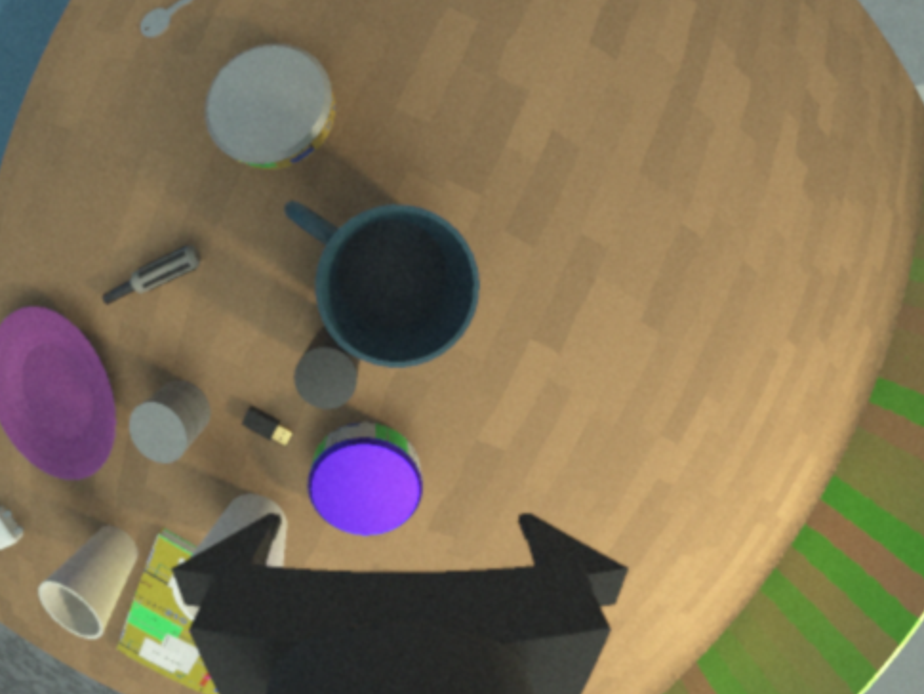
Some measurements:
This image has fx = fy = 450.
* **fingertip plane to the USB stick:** 137 mm
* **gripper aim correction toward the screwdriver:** left 172 mm; up 100 mm
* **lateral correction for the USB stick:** left
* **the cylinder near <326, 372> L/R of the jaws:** left
